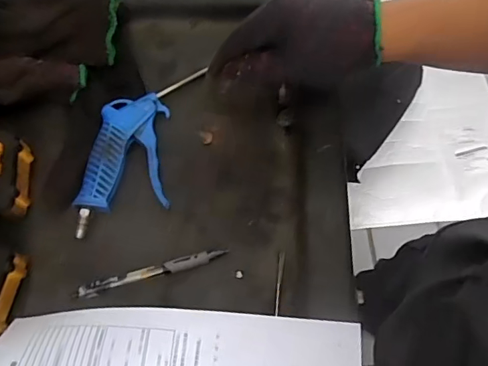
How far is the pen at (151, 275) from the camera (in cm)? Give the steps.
Opposite edges: (76, 294), (226, 252)
True size across the line of sight: about 13.9 cm
Apparent size = sqrt((226 - 76)^2 + (294 - 252)^2) = 156 px
Focal length: about 470 px
Distance from the camera = focal length * true size / apparent size = 470 * 13.9 / 156 = 41.9 cm
